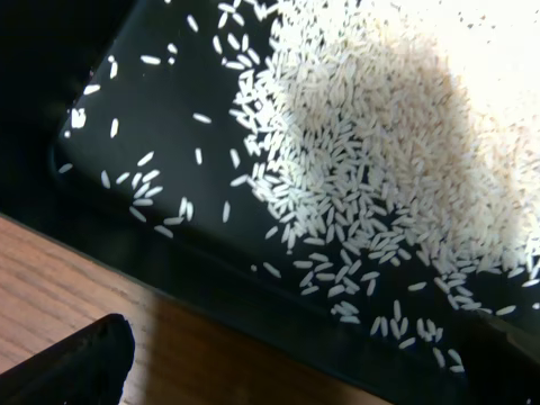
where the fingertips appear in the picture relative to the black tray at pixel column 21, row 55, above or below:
below
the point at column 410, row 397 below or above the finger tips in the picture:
below
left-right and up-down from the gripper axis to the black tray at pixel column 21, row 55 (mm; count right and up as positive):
(-83, 64)
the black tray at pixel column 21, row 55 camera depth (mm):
111
